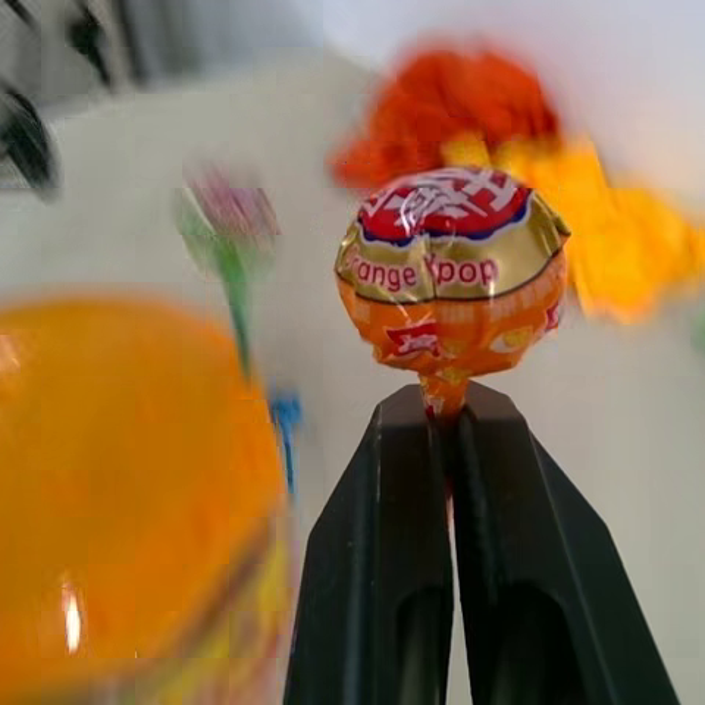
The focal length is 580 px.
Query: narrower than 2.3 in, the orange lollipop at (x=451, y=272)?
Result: yes
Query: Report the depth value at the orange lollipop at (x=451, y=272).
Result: around 3 in
